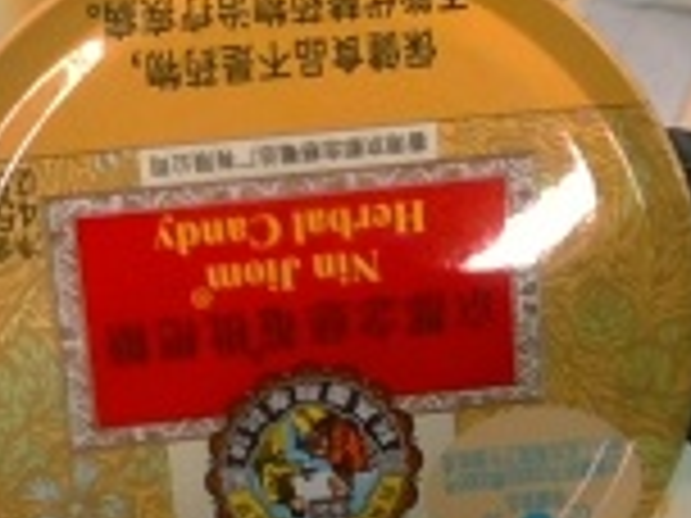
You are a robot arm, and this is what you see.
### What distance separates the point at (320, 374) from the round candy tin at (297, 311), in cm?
Looks like 0.5 centimeters.

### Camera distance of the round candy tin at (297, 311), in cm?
It's about 7.7 centimeters away.

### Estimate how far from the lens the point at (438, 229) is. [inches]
3.2 inches or so.

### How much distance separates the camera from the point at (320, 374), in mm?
I'd say 78 millimeters.

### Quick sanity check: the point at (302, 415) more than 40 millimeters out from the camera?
Yes.

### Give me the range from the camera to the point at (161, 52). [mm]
Maybe 74 millimeters.

